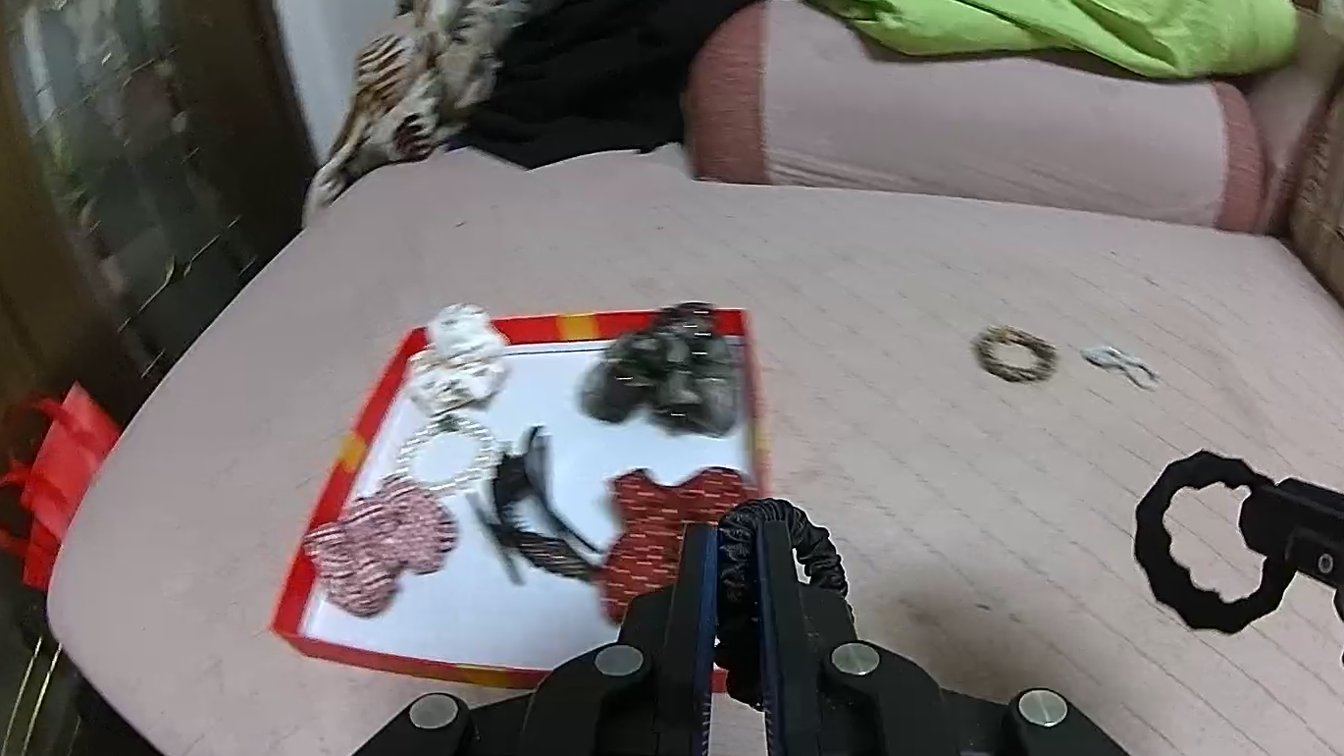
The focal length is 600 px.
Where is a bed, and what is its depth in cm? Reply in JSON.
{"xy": [938, 277], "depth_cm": 51.2}
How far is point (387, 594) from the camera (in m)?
0.27
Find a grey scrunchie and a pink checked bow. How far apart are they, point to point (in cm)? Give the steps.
Grey scrunchie: at (664, 386), depth ≈ 35.3 cm
Pink checked bow: at (380, 548), depth ≈ 27.1 cm
Gap in the image plane ≈ 17.0 cm
Depth gap = 35.3 - 27.1 = 8.2 cm
Distance = √(gap in the image plane² + depth gap²) = √(17.0² + 8.2²) = 18.9 cm
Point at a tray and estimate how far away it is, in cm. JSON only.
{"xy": [335, 503], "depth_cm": 30.8}
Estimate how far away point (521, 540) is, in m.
0.28
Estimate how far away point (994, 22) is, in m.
0.55
